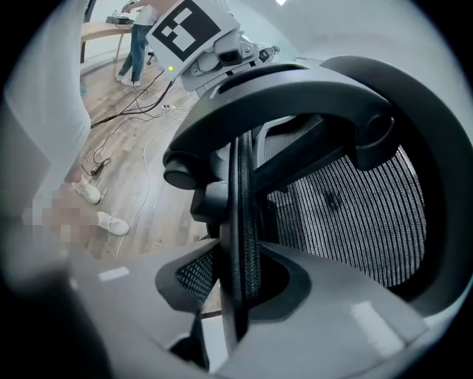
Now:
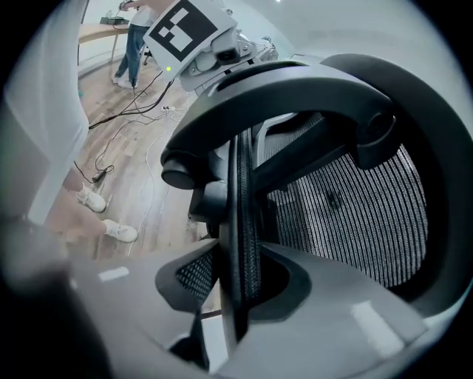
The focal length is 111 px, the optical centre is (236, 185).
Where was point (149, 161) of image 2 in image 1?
[146, 156]
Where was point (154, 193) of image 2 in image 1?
[149, 188]
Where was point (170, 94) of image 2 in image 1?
[171, 93]
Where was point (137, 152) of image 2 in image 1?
[135, 148]
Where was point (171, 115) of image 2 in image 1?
[171, 114]
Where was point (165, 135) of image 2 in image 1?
[165, 133]
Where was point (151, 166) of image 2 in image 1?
[147, 161]
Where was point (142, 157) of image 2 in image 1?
[139, 152]
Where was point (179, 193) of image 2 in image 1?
[175, 190]
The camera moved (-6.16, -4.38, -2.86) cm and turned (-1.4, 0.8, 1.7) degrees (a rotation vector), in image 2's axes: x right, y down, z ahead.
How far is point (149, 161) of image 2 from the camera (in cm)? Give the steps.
Same point in image 1: (146, 156)
Lens distortion: too large to triangulate
Depth by eye ≈ 96.3 cm
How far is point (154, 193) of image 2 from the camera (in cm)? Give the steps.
Same point in image 1: (149, 188)
Lens distortion: too large to triangulate
Depth by eye ≈ 91.4 cm
